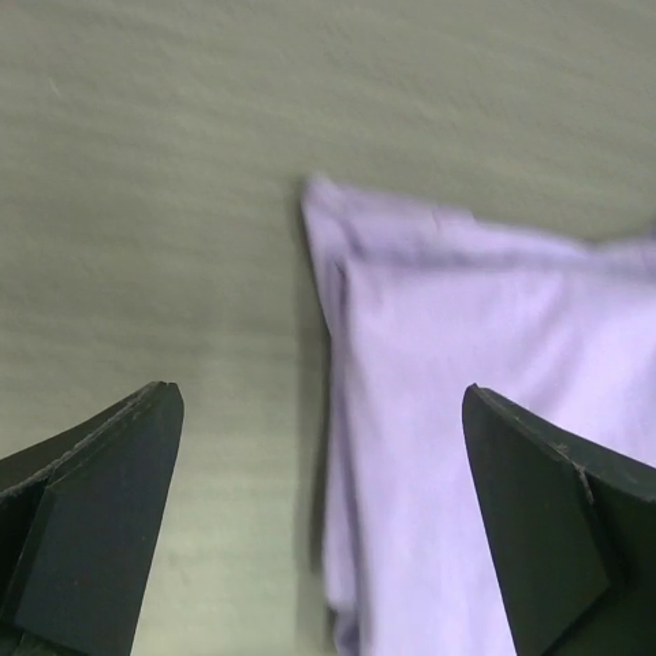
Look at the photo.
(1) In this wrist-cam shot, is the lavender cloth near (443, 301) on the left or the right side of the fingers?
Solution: right
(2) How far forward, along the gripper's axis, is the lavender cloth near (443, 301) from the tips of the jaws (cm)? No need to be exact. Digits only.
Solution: 10
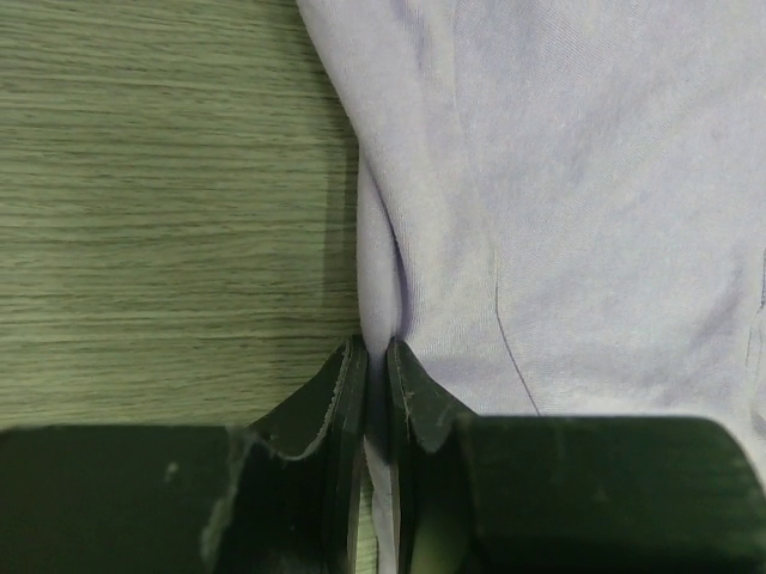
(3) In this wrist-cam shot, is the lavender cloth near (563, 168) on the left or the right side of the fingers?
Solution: right
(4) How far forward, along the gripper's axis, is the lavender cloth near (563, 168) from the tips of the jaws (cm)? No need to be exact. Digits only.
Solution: 6
